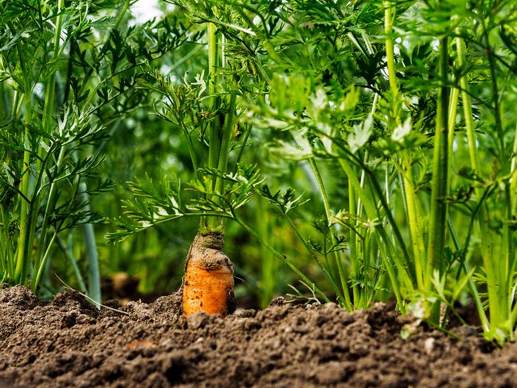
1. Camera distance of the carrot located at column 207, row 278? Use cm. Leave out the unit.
68.9
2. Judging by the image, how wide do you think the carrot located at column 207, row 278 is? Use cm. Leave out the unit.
3.3
